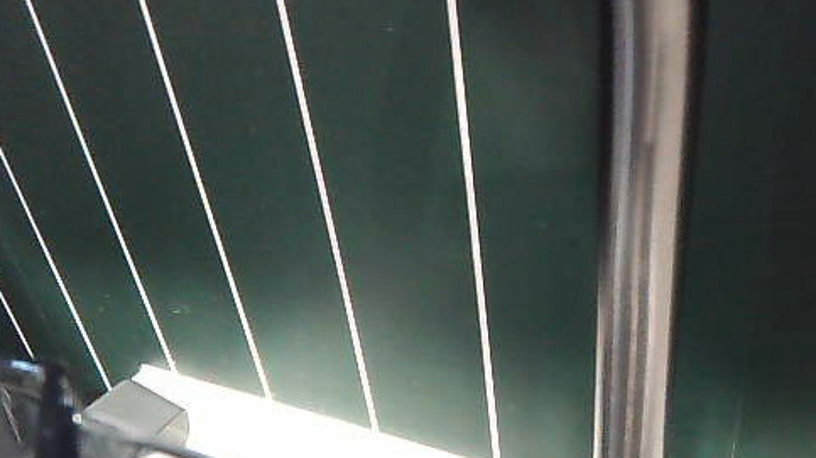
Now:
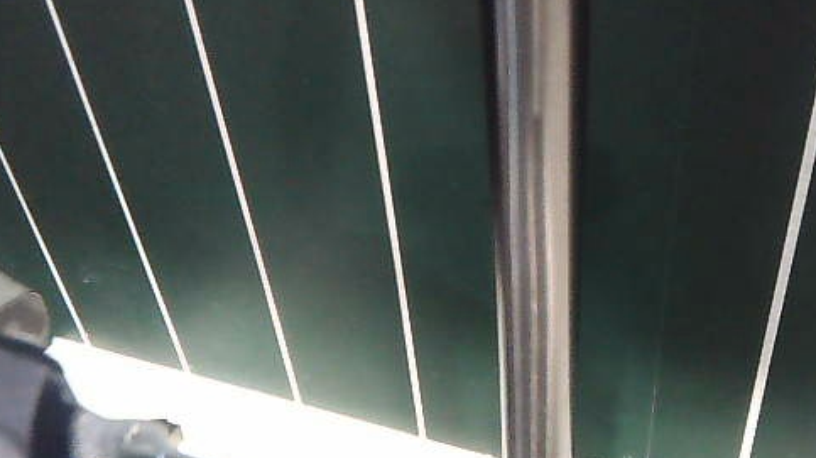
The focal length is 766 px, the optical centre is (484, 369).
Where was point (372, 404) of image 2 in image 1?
[449, 434]
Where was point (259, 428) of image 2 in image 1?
[336, 454]
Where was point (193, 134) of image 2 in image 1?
[289, 175]
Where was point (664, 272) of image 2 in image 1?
[750, 311]
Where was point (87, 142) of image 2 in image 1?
[186, 182]
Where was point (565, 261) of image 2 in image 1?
[667, 305]
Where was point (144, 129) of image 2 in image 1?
[242, 170]
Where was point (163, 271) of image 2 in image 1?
[250, 301]
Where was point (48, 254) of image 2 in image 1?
[141, 285]
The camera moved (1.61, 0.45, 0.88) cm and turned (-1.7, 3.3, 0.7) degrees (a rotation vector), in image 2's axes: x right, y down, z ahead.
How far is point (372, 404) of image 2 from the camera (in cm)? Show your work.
In image 1: (449, 434)
Lens distortion: small
With the camera's turn undone = (449, 434) rotated by (1.7, -3.3, -0.7) degrees = (405, 412)
Disparity in x = 405 - 372 = 33 px
Pixels from centre = 405 - 484 = -79 px
Depth = (focal length * move right - pixels from centre * move ahead) / disparity = (766 * 1.61 - (-79) * 0.88) / 33 = (1233.26 - (-69.52)) / 33 = 1302.78 / 33 = 39.5 cm
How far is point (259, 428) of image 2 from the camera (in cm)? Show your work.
In image 1: (336, 454)
Lens distortion: small
With the camera's turn undone = (336, 454) rotated by (1.7, -3.3, -0.7) degrees = (291, 434)
Disparity in x = 291 - 259 = 32 px
Pixels from centre = 291 - 484 = -193 px
Depth = (focal length * move right - pixels from centre * move ahead) / disparity = (766 * 1.61 - (-193) * 0.88) / 32 = (1233.26 - (-169.84)) / 32 = 1403.1 / 32 = 43.8 cm
